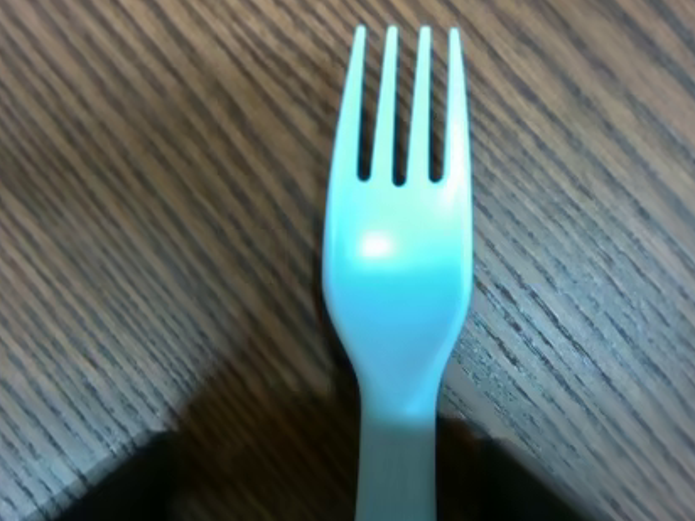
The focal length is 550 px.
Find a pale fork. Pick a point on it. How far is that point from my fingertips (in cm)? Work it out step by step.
Where the fingertips would meet: pixel (322, 459), depth ≈ 9.5 cm
Pale fork: pixel (398, 226), depth ≈ 9.3 cm
Ahead = object depth - fingertip depth = 9.3 - 9.5 = -0.2 cm
Right of the fingertips ≈ 1.3 cm
Down from the fingertips ≈ -4.0 cm
Total distance = sqrt(ahead^2 + right^2 + down^2) = sqrt((-0.2)^2 + 1.3^2 + (-4.0)^2) = 4.2 cm
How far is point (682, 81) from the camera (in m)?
0.098
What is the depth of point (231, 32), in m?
0.098
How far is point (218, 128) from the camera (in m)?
0.098
